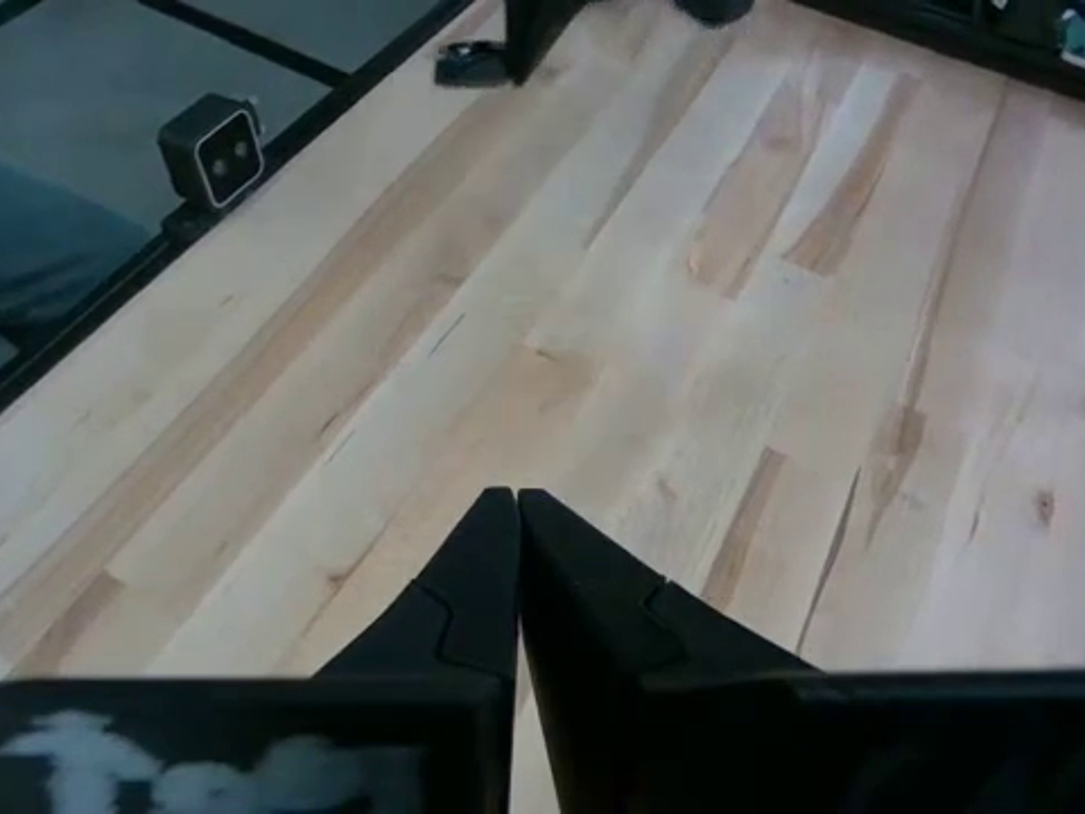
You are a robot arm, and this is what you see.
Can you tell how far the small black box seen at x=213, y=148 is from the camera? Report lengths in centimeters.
The camera is 38.8 cm from the small black box seen at x=213, y=148.
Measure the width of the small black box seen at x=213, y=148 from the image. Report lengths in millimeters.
Maybe 54 mm.
